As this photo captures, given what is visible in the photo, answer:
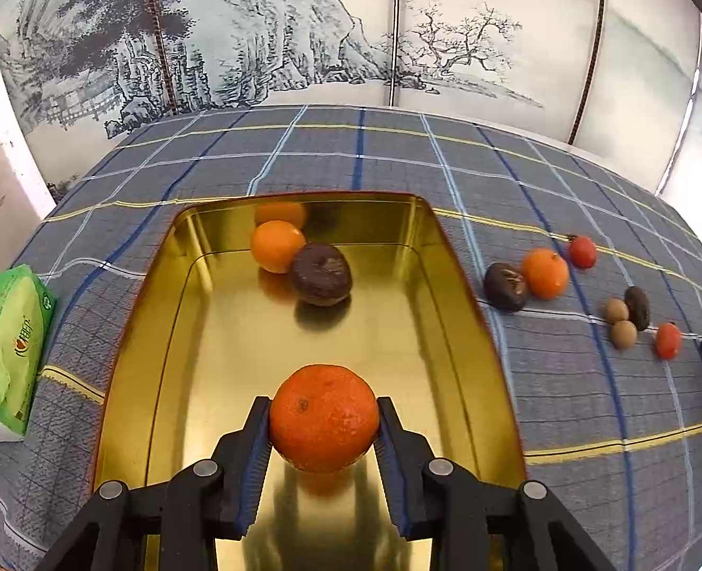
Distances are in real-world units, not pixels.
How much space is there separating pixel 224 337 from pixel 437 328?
0.135 metres

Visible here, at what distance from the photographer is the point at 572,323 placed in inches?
8.42

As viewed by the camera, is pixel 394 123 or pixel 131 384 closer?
pixel 131 384

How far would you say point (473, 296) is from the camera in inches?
6.22

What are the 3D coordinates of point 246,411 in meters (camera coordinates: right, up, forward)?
(-0.056, -0.067, 0.159)

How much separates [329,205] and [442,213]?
125mm

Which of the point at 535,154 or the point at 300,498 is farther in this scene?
the point at 535,154

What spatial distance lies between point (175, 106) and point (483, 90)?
0.702 metres

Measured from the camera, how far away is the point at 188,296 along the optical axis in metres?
0.207

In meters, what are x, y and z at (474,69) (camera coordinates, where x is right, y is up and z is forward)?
(0.288, 0.498, 0.582)

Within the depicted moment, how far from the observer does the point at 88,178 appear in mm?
371

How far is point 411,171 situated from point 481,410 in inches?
11.30

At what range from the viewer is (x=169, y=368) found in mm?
168

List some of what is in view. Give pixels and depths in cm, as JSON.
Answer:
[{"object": "orange mandarin", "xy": [324, 417], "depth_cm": 9.0}, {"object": "dark brown fruit", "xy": [321, 274], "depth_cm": 19.5}, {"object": "gold tin tray", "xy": [463, 303], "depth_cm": 16.7}]

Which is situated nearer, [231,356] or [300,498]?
[300,498]

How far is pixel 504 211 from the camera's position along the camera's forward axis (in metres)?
0.313

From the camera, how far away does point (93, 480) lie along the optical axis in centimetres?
8.1

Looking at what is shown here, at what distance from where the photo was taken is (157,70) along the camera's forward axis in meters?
0.506
